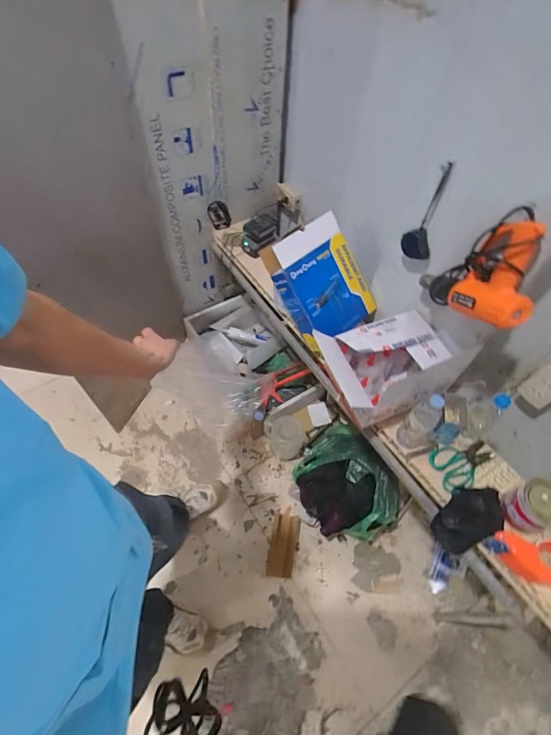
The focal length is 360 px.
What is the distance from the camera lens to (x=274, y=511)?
132.9 centimetres

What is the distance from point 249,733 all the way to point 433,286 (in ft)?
4.262

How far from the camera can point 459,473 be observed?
0.924 meters

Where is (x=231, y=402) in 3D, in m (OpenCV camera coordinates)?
(-0.113, 0.091, 0.946)

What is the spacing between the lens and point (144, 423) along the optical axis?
150.1 cm

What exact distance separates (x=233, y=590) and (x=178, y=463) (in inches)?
19.13

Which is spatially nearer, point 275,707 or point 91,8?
point 91,8

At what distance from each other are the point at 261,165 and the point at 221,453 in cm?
109.3

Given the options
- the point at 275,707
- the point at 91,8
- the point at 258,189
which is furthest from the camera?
the point at 258,189

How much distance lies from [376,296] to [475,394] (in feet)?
1.360

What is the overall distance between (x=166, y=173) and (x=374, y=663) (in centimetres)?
165.3

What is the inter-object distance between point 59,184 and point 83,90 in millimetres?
293

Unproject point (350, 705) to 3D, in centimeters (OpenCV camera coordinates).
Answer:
(21.6, 96.9, 104.6)

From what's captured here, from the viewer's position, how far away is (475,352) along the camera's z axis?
854mm

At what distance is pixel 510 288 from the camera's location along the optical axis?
71.8 cm

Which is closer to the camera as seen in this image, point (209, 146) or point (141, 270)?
point (209, 146)

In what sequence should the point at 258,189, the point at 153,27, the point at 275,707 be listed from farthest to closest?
1. the point at 258,189
2. the point at 275,707
3. the point at 153,27

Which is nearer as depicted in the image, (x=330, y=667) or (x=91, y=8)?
(x=91, y=8)

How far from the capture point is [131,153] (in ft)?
3.550

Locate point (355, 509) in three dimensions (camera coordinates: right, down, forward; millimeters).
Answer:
(273, 485, 1244)

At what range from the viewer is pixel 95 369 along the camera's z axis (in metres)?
0.522

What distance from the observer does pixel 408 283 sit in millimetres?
1011

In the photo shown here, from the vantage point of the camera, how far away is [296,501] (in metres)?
1.342
